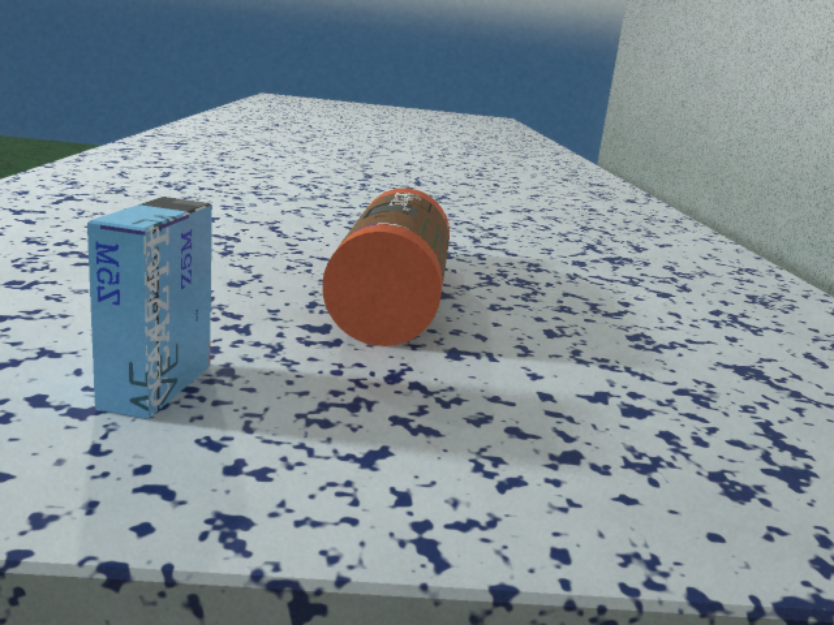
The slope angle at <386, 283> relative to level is 90 degrees.
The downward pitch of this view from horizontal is 19 degrees.
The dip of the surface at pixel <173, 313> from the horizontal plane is 90 degrees.
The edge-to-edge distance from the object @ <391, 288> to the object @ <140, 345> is 55 millimeters.
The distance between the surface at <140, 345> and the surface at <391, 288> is 114 millimeters.
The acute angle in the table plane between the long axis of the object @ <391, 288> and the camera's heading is 2 degrees.
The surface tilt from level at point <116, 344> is 90 degrees.
